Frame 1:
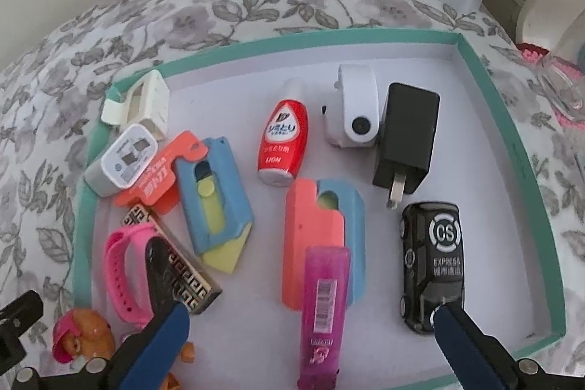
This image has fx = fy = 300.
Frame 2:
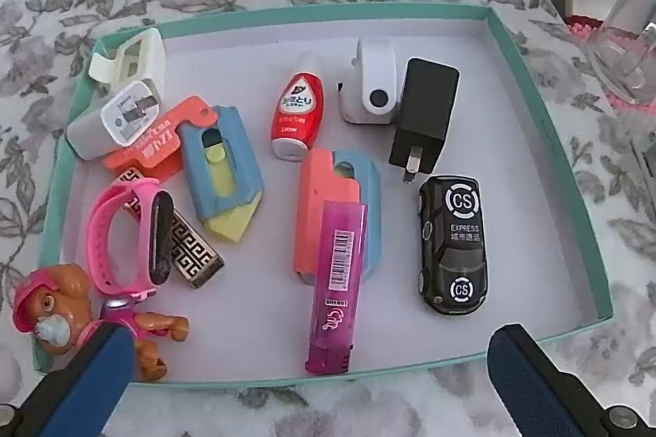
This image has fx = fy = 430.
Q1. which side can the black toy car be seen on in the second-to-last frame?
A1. Right

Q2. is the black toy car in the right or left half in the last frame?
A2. Right

